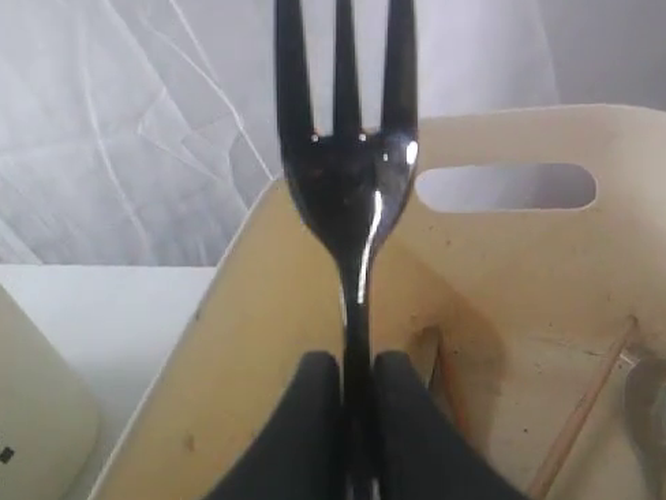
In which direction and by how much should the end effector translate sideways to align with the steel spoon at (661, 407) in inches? 5.8 to the right
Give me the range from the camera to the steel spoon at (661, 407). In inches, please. 12.1
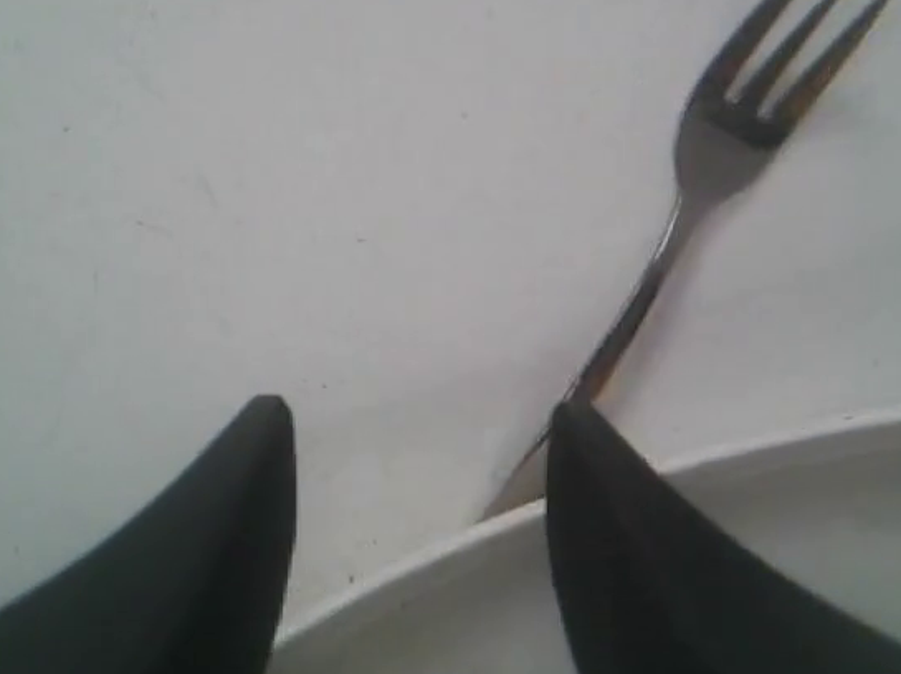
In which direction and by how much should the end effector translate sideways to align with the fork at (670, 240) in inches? 2.0 to the right
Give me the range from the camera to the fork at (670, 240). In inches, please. 6.8
